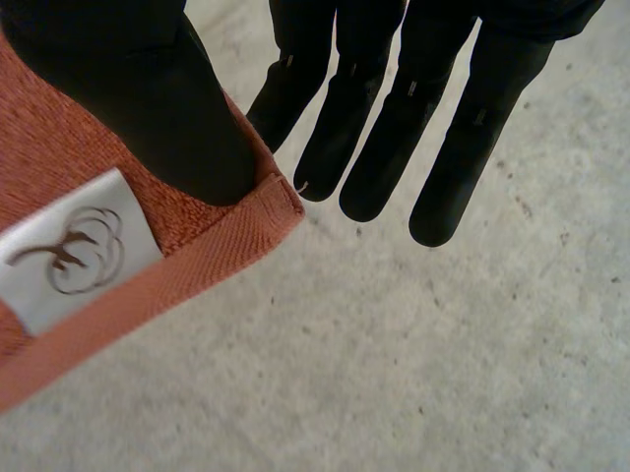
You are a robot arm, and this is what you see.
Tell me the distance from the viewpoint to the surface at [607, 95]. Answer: 54.0 centimetres
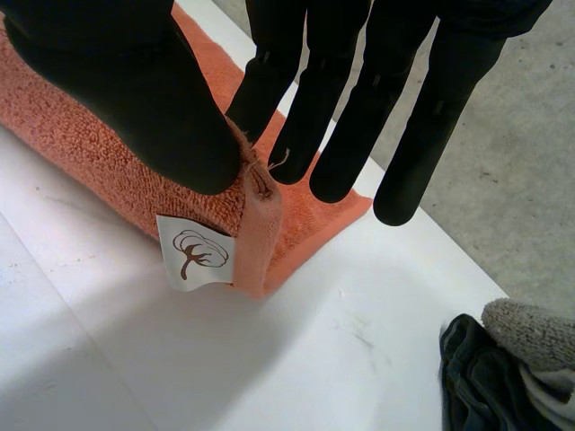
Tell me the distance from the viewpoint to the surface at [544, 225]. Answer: 52.6 centimetres
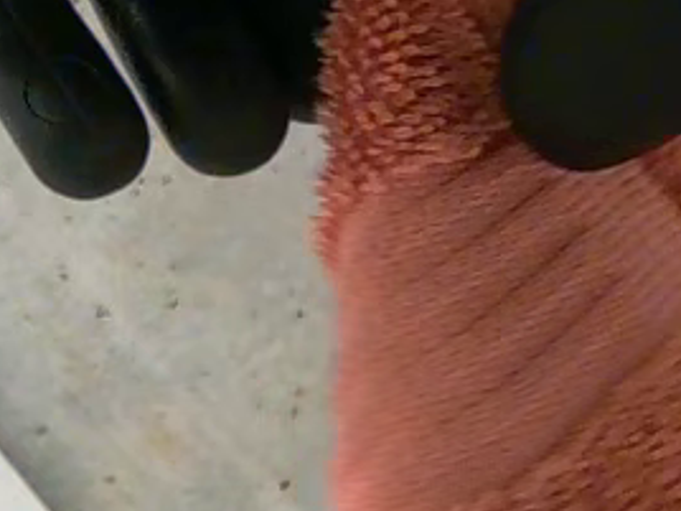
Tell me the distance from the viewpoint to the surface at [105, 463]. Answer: 59.0 centimetres
